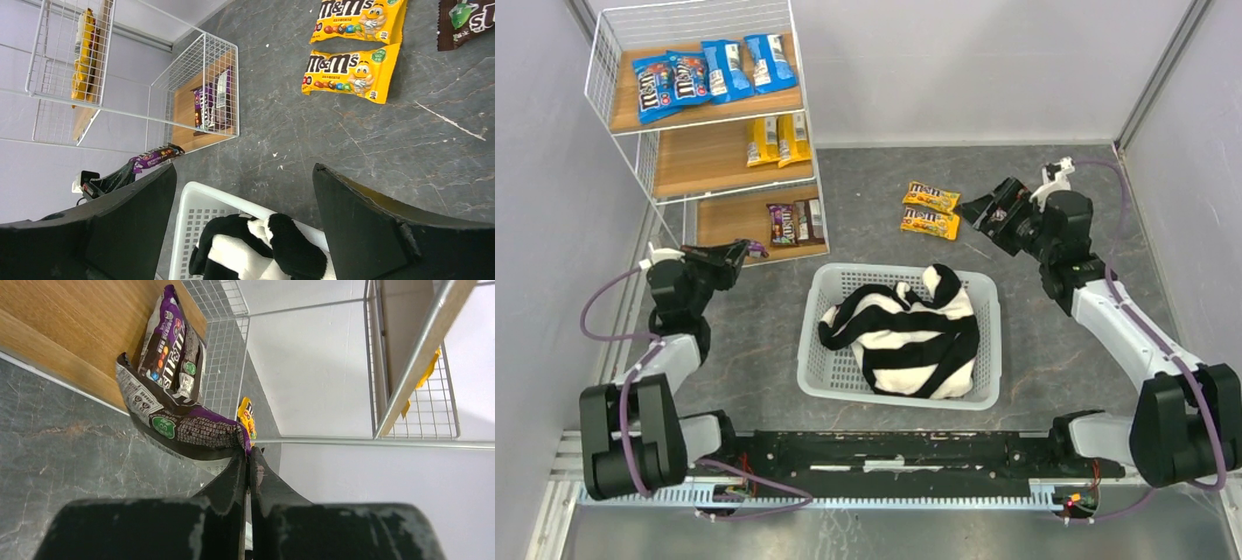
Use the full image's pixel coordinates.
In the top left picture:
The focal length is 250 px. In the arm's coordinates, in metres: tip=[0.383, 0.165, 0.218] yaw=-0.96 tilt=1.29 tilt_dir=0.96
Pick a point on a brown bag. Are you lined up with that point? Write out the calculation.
Brown bag: pixel (467, 20)
Spot straight below the gripper: (386, 184)
Error right in the image ≈ 0.096 m
Error up in the image ≈ 0.134 m
Image right, in the arm's axes = (cos(yaw), sin(yaw)) = (cos(-0.96), sin(-0.96)) = (0.574, -0.819)
Image up, in the arm's axes = (-sin(yaw), cos(yaw)) = (0.819, 0.574)
Move = error right × image right + error up × image up = 0.096 × (0.574, -0.819) + 0.134 × (0.819, 0.574) = (0.165, -0.002) m
Target = tip + move = (0.383, 0.165) + (0.165, -0.002) = (0.548, 0.163) m
Distance to move = √(0.165² + (-0.002)²) = 0.165 m
Lined up (within 0.02 m)? 0.165 ≥ 0.02, so no
